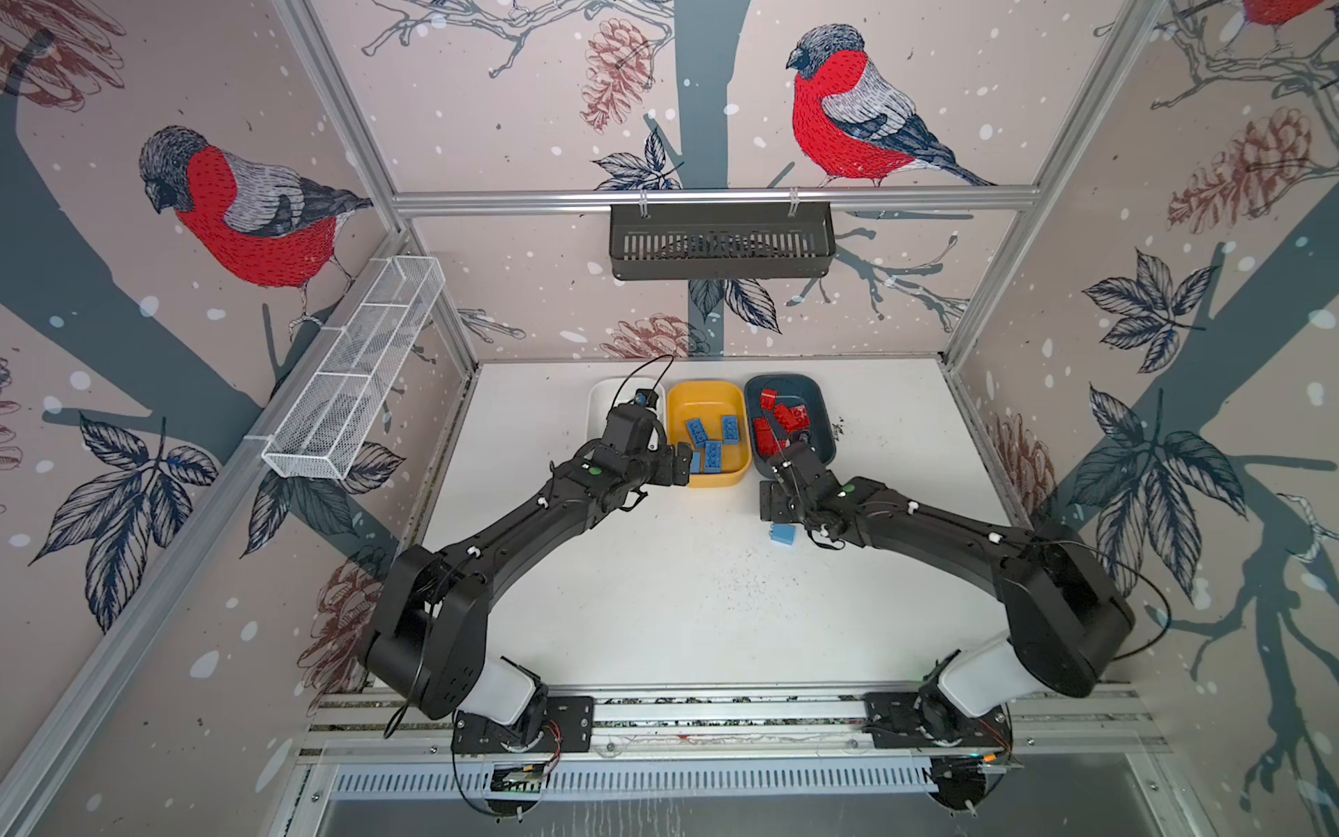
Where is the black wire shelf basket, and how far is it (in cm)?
(683, 242), 108.1 cm
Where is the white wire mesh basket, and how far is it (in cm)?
(318, 437), 70.7 cm
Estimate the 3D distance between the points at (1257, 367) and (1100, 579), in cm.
36.3
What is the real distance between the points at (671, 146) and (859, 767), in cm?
102.9
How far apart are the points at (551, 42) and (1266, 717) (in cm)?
129.6
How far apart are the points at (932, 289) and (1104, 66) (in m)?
0.447
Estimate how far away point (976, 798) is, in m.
0.689
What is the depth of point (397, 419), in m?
0.988
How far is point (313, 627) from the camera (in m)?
0.765
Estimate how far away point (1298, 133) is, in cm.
54.0
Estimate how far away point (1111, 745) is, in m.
0.735
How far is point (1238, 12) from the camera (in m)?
0.606
